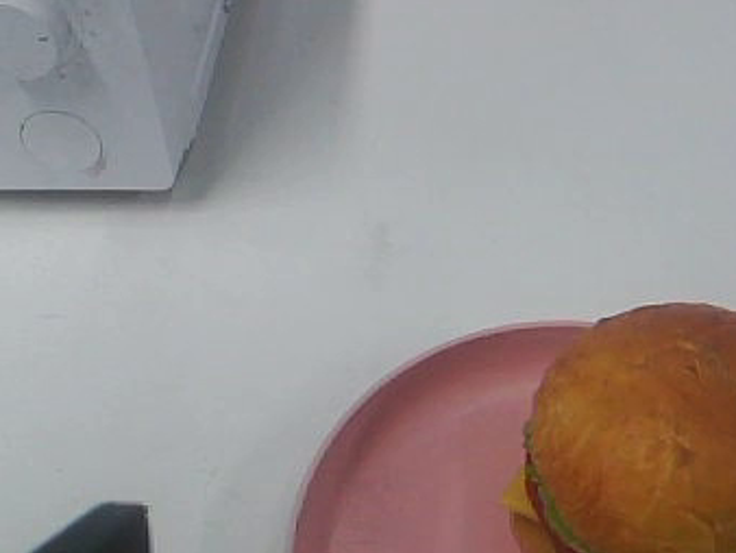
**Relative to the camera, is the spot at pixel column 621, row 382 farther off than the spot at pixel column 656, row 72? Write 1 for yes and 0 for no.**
0

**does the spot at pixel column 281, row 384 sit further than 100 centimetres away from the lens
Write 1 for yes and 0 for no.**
0

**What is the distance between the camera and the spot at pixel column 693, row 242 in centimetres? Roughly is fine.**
52

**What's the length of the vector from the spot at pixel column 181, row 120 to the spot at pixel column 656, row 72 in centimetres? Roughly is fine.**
27

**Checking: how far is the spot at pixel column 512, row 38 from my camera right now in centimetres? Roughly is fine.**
65

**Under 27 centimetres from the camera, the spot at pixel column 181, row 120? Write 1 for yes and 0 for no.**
0

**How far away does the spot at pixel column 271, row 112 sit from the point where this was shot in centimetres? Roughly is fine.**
61

